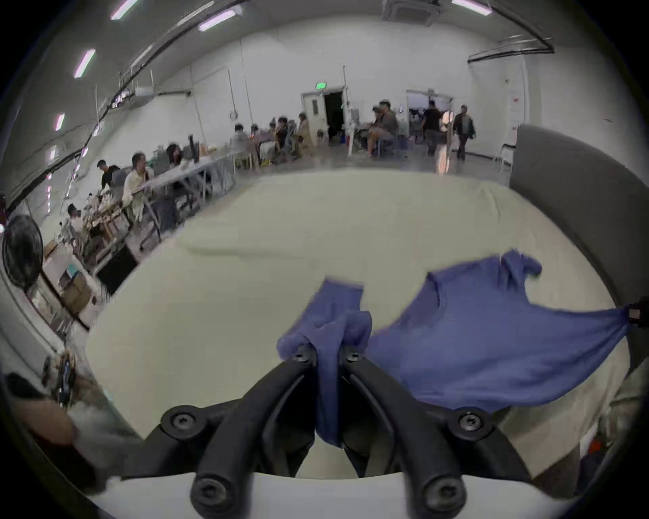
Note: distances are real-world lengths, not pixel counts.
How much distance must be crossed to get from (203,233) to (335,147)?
6.041 m

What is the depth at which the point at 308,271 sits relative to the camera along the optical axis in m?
0.451

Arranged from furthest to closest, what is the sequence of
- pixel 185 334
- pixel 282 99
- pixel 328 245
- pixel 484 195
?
1. pixel 282 99
2. pixel 484 195
3. pixel 328 245
4. pixel 185 334

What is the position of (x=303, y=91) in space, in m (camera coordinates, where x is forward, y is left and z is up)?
(4.810, 0.722, 5.688)

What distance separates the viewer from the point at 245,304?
389 millimetres

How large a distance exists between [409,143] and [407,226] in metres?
5.838

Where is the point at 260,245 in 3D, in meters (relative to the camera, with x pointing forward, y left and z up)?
(0.559, 0.194, 0.044)

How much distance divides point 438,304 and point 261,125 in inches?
306.99

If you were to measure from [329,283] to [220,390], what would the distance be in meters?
0.301

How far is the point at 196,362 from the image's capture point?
28.2cm

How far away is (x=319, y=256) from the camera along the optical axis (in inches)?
19.28

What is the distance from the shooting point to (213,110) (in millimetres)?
5255

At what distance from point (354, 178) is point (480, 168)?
5165 mm

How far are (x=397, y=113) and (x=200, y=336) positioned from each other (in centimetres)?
729.3

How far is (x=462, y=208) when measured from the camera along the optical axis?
0.645 meters

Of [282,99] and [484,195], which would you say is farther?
[282,99]

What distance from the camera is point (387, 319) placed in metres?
0.327

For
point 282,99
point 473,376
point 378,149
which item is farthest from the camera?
point 282,99

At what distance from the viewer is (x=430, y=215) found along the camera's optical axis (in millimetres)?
612

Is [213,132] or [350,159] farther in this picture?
[213,132]

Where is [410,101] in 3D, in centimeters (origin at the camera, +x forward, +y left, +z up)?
(453.5, -282.6, 526.1)

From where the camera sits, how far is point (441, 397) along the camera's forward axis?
0.481ft

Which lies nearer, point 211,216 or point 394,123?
point 211,216
